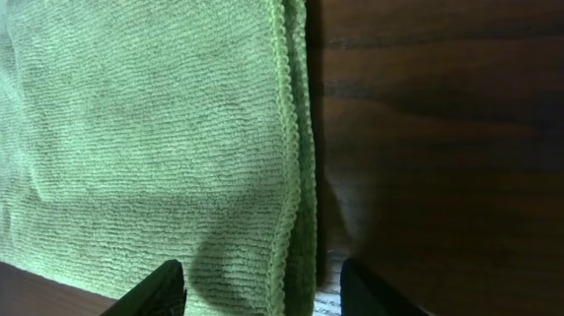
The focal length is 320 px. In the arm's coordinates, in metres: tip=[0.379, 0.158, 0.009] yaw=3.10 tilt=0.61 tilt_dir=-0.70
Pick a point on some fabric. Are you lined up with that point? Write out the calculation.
Fabric: pixel (130, 165)
Going straight down, the gripper lands at: (257, 283)
Gap right in the picture ≈ -0.065 m
Gap up in the picture ≈ 0.031 m
Picture right, in the arm's axes = (cos(yaw), sin(yaw)) = (cos(3.10), sin(3.10)) = (-0.999, 0.042)
Picture up, in the arm's axes = (-sin(yaw), cos(yaw)) = (-0.042, -0.999)
Move = gap right × picture right + gap up × picture up = -0.065 × (-0.999, 0.042) + 0.031 × (-0.042, -0.999) = (0.064, -0.034) m
New position = tip + move = (0.379, 0.158) + (0.064, -0.034) = (0.443, 0.124) m
Distance to move = √(0.064² + (-0.034)²) = 0.072 m
Lined up (within 0.02 m)? 0.072 ≥ 0.02, so no
